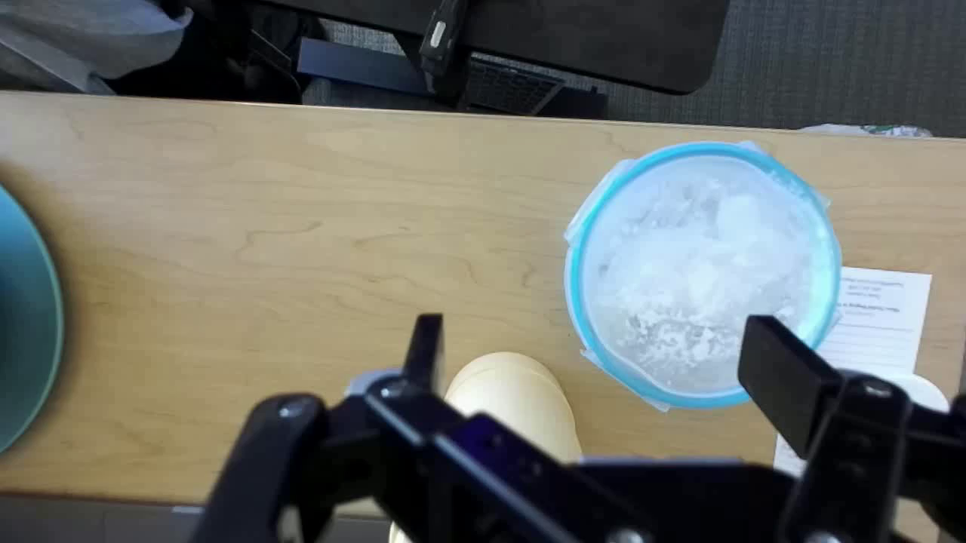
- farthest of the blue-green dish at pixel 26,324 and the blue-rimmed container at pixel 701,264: the blue-green dish
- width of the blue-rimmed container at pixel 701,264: 16.4 cm
